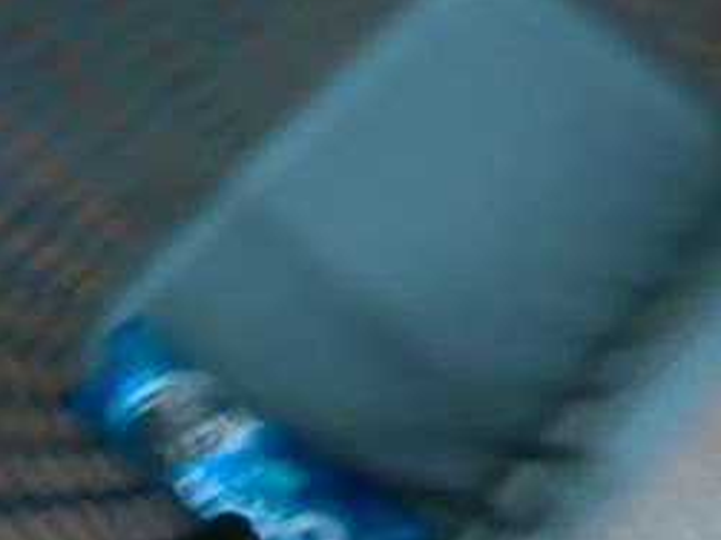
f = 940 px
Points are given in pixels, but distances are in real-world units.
Query: how far the point at [337, 374] from the point at [262, 96]
No need to be exact.
Result: 6 in
Query: Taking 10 in as the threshold, is the point at [621, 64] beyond it from the camera? (Y/N)
Result: Y
Query: What's the distance from my viewpoint to the point at [371, 443]? No need to be exact.
Result: 20 in
Query: Please verify whether the lens is less than 30 in from the point at [337, 374]. (Y/N)
Result: Y
Query: What depth would a depth sensor at the camera report for the point at [262, 96]? No need to be exact.
Result: 21 in
Query: What's the depth of the point at [93, 234] in this frame? No need to be exact.
Result: 20 in
Query: How far is it from the point at [619, 211] over to the point at [93, 234]? No need to be exact.
Result: 11 in
